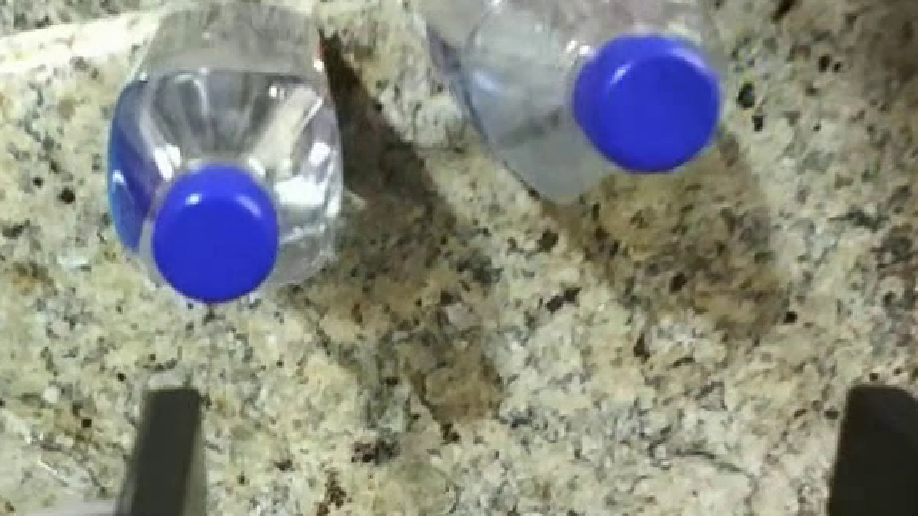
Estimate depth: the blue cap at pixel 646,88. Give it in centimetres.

26.0

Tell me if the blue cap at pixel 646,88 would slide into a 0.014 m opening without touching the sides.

no

